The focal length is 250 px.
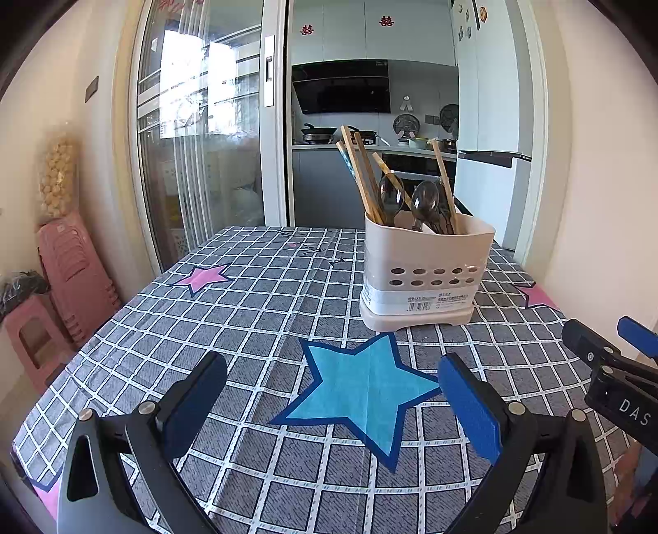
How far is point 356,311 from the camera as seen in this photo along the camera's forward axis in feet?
1.102

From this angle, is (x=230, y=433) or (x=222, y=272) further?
(x=222, y=272)

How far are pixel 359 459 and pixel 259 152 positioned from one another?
2.291ft

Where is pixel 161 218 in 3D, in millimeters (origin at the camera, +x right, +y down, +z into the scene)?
(-695, -256, 840)

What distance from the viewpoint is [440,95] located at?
173.2 centimetres

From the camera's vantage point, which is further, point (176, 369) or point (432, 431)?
point (176, 369)

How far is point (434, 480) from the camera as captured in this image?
0.139 metres

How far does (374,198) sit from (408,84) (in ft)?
7.718

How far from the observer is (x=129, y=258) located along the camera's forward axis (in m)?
0.892

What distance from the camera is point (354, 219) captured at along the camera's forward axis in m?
2.068

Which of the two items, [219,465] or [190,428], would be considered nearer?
[190,428]

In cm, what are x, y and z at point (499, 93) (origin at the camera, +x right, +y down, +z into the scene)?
(53.3, -59.9, 50.5)

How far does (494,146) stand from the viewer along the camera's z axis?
633 millimetres

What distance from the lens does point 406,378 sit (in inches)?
9.24

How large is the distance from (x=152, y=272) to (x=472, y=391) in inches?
49.41

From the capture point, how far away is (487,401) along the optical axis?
0.217 feet

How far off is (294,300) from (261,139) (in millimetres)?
465
